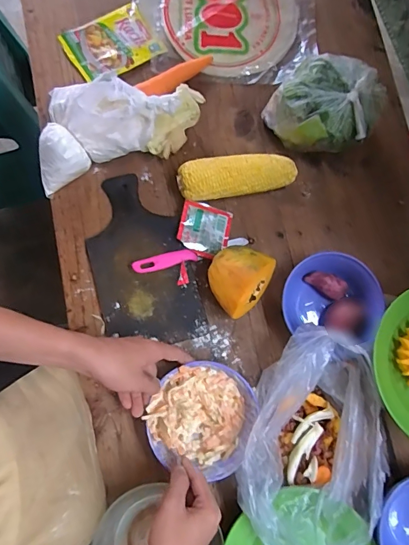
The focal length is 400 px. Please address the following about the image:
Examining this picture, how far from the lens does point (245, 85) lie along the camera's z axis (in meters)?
0.696

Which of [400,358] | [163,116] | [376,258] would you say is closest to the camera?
[400,358]

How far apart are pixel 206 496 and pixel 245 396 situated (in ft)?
0.449

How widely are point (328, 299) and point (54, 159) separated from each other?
0.446 meters

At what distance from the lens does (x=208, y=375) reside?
21.69 inches

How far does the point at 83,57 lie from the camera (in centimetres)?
66.0

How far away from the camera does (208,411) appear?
558mm

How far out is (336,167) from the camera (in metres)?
0.683

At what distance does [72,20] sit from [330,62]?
1.440ft

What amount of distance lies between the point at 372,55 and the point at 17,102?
731mm

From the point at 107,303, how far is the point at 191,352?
5.59 inches

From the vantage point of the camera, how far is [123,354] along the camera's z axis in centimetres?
46.1

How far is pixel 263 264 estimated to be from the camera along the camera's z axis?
528 mm

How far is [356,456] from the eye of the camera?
550 mm

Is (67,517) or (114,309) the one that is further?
(114,309)

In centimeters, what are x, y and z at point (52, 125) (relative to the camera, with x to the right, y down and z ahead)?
(-20.9, -20.2, 55.7)

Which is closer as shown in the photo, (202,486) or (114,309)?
(202,486)

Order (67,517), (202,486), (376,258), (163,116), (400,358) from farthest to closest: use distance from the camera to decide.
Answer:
(376,258) → (163,116) → (400,358) → (202,486) → (67,517)

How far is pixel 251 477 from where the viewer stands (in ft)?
1.615

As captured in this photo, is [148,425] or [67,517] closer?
[67,517]

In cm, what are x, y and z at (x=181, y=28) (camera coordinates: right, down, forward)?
(-3.9, -41.7, 68.9)

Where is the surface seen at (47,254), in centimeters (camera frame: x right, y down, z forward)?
(-55.8, -6.3, 143.3)

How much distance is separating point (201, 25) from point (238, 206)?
33.1 centimetres
